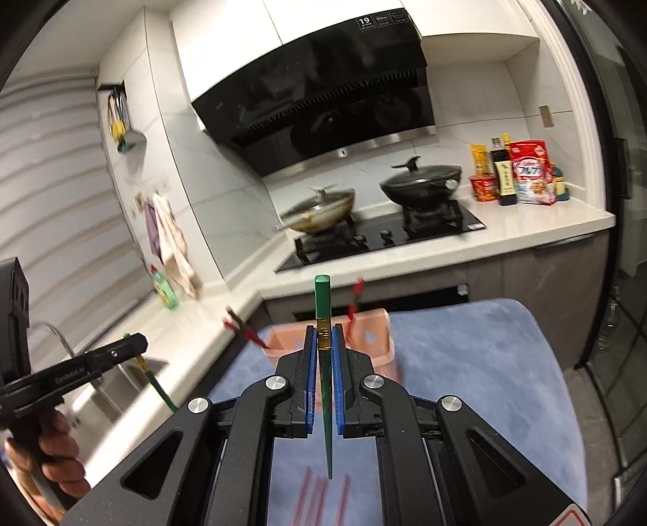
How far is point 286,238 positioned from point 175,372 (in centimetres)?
97.2

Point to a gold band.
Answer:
(324,334)

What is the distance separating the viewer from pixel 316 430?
1.156 ft

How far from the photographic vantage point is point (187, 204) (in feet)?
2.570

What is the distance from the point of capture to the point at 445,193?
0.755m

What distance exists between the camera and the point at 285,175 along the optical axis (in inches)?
47.14

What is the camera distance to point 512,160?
27.73 inches

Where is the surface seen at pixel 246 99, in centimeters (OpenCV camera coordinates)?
(-30.1, -65.9, 76.0)

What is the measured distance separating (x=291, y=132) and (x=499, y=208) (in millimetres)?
923

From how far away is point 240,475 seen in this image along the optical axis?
0.042m

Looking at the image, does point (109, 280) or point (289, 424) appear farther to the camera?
point (109, 280)

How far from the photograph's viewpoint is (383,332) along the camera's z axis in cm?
36.5

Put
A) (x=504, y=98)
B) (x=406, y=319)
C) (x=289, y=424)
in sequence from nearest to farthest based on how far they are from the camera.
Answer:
(x=289, y=424), (x=406, y=319), (x=504, y=98)

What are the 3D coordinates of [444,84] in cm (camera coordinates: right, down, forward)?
(56.0, -87.8, 83.0)

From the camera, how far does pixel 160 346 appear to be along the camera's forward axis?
675 mm

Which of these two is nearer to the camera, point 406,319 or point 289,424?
point 289,424

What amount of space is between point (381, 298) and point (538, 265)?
531 millimetres

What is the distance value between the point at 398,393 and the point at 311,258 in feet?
2.853
